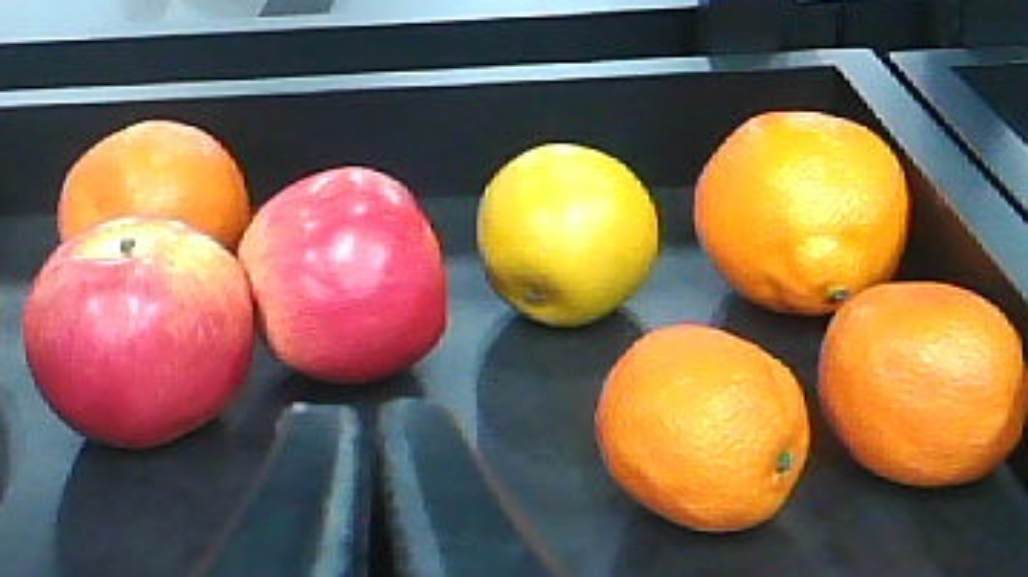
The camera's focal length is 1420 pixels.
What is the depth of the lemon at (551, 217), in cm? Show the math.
Physical size ≈ 8.4 cm
Opposite edges: (501, 167), (631, 297)
Apparent size = √((631 − 501)² + (297 − 167)²) = 184 px
Distance from the camera = focal length × physical size ÷ apparent size = 1420 × 8.4 ÷ 184 = 64.8 cm
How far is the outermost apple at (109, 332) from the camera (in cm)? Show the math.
Physical size ≈ 9.4 cm
Opposite edges: (24, 332), (254, 332)
Apparent size = 254 − 24 = 230 px
Distance from the camera = focal length × physical size ÷ apparent size = 1420 × 9.4 ÷ 230 = 58.0 cm
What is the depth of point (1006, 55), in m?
0.77
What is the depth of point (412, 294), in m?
0.60
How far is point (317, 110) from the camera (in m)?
0.80
